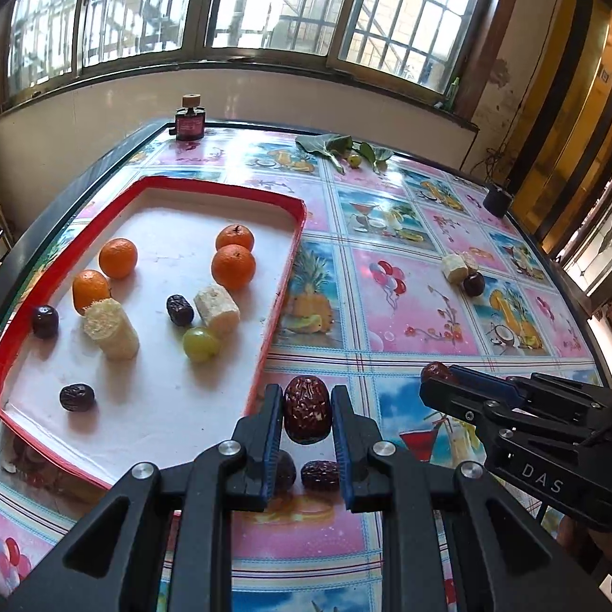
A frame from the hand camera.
1. From this photo, how wide is the green grape at (199, 344)?
[A] 20 cm
[B] 5 cm
[C] 2 cm
[D] 10 cm
C
2. What's the z-distance of the red date at (306, 408) from the camera?
[A] 11 cm
[B] 16 cm
A
3. Say which is more distant from the camera: the red tray at (283, 277) or the green grape at (199, 344).
[A] the green grape
[B] the red tray
B
